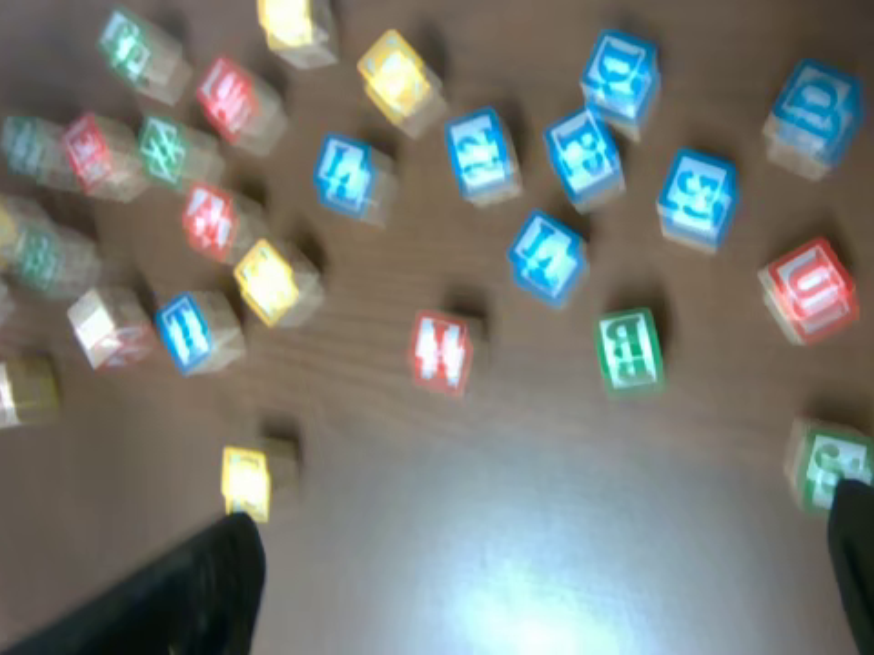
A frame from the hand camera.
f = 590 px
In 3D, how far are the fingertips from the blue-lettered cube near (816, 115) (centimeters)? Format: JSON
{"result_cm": 26.1}
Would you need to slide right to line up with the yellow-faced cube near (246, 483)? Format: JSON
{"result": false}
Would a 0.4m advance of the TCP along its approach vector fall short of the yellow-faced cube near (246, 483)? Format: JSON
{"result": false}
